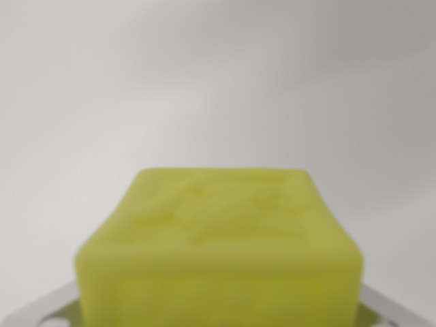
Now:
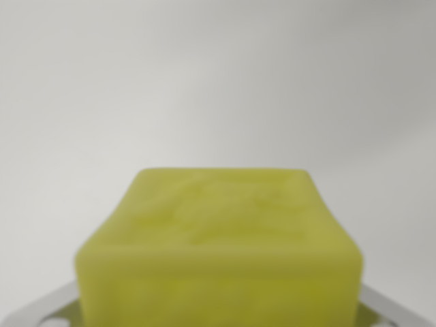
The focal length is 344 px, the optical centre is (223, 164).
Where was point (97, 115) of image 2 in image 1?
[54, 133]
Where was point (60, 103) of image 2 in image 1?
[6, 117]
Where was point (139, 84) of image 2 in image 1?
[109, 93]
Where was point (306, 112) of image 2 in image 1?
[331, 128]
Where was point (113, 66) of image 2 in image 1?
[74, 68]
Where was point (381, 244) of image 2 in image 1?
[423, 295]
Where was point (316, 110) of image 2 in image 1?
[345, 125]
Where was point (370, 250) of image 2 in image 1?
[410, 302]
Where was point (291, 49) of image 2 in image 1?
[313, 45]
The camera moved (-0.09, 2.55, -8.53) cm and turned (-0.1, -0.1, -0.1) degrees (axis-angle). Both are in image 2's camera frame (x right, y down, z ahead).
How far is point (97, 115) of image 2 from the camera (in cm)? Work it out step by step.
Match in image 1: (54, 133)
Lens distortion: small
Without the rotation = (54, 133) rotated by (0.1, 0.1, 0.1) degrees = (55, 132)
Parallax in x = 55 - 97 = -42 px
Pixels from centre = 55 - 223 = -168 px
Depth = (focal length * move right - pixels from centre * move ahead) / parallax = (344 * (-0.09) - (-168) * (-8.53)) / (-42) = (-30.96 - 1433.04) / (-42) = -1464 / (-42) = 34.9 cm
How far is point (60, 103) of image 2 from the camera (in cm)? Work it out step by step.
Match in image 1: (6, 117)
Lens distortion: small
Without the rotation = (6, 117) rotated by (0.1, 0.1, 0.1) degrees = (7, 116)
Parallax in x = 7 - 60 = -53 px
Pixels from centre = 7 - 223 = -216 px
Depth = (focal length * move right - pixels from centre * move ahead) / parallax = (344 * (-0.09) - (-216) * (-8.53)) / (-53) = (-30.96 - 1842.48) / (-53) = -1873.44 / (-53) = 35.3 cm
